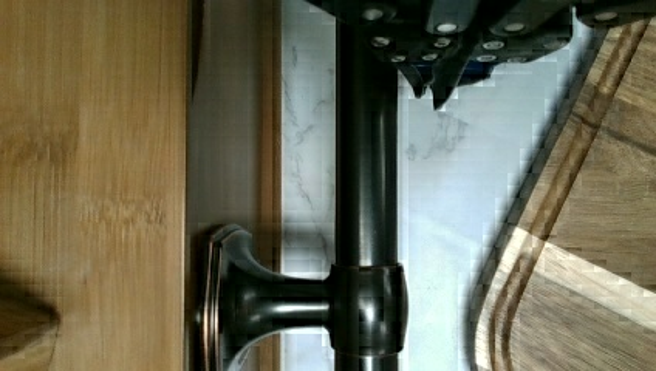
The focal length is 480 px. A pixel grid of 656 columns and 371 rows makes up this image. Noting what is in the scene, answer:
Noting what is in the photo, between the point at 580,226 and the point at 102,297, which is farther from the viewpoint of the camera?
the point at 580,226

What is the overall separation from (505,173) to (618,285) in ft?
0.23

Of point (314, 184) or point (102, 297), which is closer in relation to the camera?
point (102, 297)

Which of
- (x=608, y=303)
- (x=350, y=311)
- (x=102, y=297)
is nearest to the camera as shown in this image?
(x=102, y=297)

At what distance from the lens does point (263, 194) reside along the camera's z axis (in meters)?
0.23

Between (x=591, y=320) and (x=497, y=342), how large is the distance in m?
0.04

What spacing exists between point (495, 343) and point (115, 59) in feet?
0.64

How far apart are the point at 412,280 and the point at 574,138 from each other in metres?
0.10

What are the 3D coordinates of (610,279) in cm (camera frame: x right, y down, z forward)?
(12.4, 4.4, 21.6)

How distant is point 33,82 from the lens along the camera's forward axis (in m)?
0.12

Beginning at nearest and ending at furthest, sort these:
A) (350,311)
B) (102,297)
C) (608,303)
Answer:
(102,297) → (350,311) → (608,303)

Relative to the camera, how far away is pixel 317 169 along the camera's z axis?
9.41 inches

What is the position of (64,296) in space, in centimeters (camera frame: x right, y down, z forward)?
(-6.6, 2.8, 11.6)

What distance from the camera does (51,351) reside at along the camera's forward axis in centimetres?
11.4

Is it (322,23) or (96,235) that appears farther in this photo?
(322,23)

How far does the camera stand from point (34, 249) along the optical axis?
11.8cm

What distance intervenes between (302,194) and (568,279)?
130 millimetres

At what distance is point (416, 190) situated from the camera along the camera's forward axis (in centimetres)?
23.5

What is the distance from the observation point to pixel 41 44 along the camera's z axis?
0.12 m

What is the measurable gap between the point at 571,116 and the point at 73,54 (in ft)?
0.66

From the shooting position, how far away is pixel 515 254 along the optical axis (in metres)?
0.22

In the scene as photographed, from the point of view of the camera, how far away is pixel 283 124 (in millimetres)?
242

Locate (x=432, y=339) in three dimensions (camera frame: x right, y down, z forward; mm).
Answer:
(47, 77, 231)
